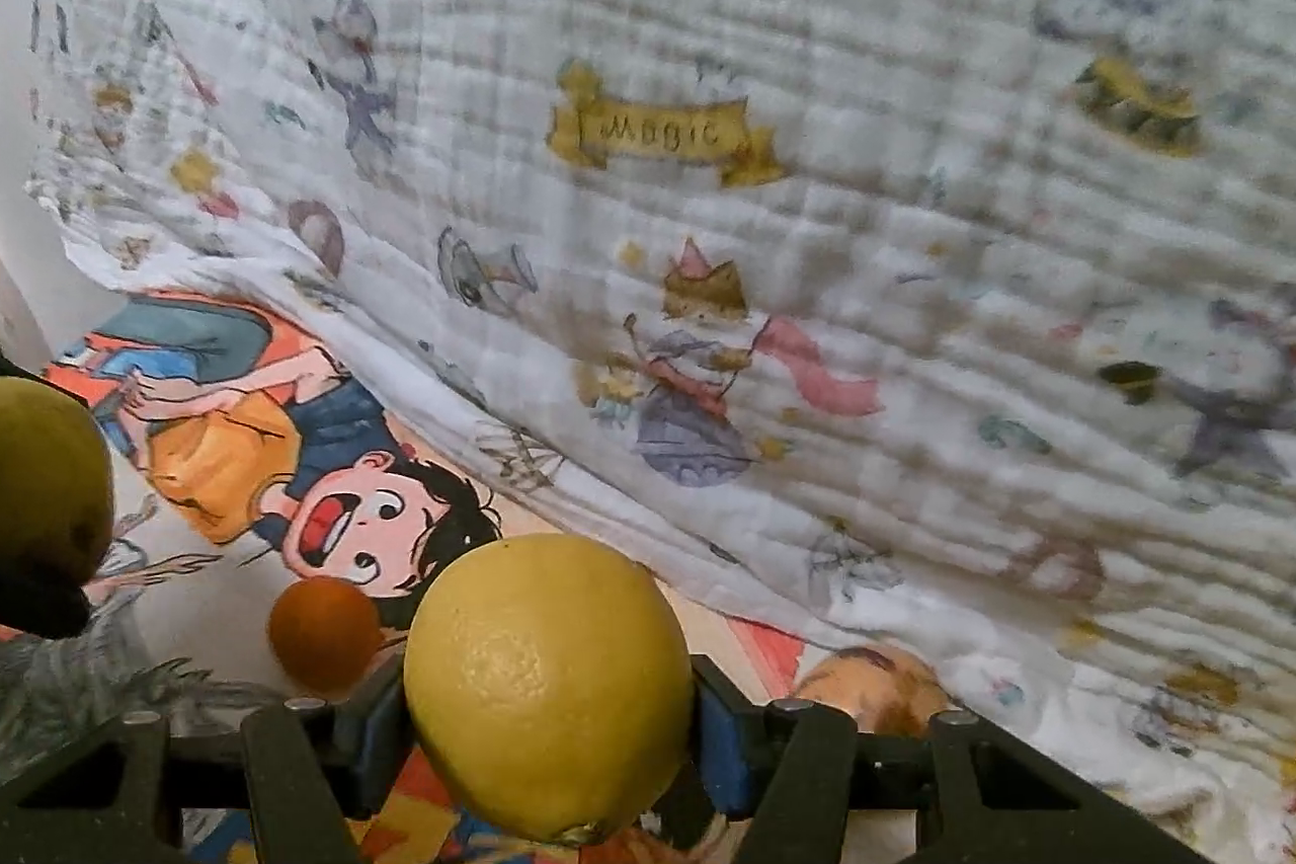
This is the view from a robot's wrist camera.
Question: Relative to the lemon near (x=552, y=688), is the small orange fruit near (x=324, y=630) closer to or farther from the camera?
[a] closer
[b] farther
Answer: b

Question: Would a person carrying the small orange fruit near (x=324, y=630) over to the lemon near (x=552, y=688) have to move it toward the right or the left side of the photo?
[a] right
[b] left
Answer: a

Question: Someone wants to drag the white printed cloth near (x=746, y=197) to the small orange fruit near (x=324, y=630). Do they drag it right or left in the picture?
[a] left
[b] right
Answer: a

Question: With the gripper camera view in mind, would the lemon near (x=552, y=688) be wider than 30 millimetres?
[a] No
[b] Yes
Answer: b

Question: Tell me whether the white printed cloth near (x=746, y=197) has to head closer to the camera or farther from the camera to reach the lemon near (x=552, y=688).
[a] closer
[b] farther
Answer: a

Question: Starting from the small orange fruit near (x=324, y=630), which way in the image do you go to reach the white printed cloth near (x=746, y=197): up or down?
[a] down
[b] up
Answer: b

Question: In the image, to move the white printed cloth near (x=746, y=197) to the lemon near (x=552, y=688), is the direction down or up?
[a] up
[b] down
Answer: b

